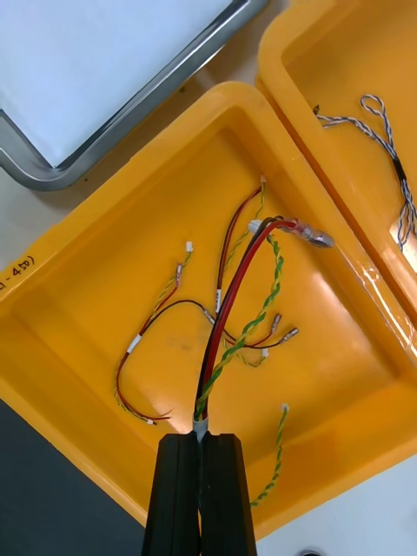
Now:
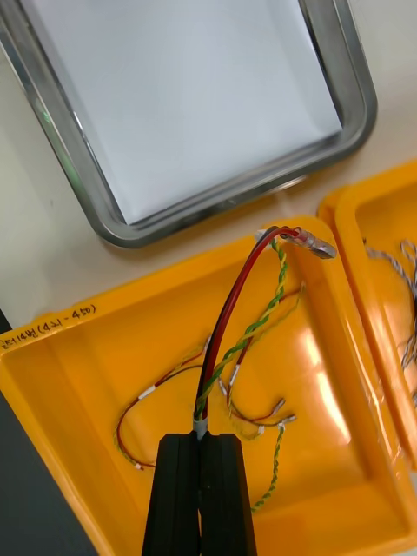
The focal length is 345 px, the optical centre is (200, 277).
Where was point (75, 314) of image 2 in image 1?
[15, 272]
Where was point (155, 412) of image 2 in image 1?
[149, 362]
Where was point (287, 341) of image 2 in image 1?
[265, 249]
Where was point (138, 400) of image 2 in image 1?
[128, 354]
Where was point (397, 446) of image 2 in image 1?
[409, 326]
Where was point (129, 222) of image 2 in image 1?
[54, 165]
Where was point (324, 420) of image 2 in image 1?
[331, 326]
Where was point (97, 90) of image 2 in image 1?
out of view
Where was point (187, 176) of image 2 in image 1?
[99, 94]
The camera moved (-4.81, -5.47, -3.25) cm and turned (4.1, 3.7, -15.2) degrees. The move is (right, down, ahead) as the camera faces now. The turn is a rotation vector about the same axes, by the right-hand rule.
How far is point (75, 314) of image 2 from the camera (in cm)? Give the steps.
Match in image 1: (15, 272)
Lens distortion: small
Without the rotation = (15, 272) rotated by (-4.1, -3.7, 15.2) degrees = (-9, 244)
Parallax in x = -9 − 75 = -84 px
Pixels from centre = -9 − 200 = -209 px
Depth = (focal length × move right − pixels from centre × move ahead) / parallax = (345 × (-4.81) − (-209) × (-3.25)) / (-84) = (-1659.45 − 679.25) / (-84) = -2338.7 / (-84) = 27.8 cm
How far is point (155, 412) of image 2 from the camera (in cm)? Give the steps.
Match in image 1: (149, 362)
Lens distortion: small
Without the rotation = (149, 362) rotated by (-4.1, -3.7, 15.2) degrees = (100, 370)
Parallax in x = 100 − 155 = -55 px
Pixels from centre = 100 − 200 = -100 px
Depth = (focal length × move right − pixels from centre × move ahead) / parallax = (345 × (-4.81) − (-100) × (-3.25)) / (-55) = (-1659.45 − 325) / (-55) = -1984.45 / (-55) = 36.1 cm
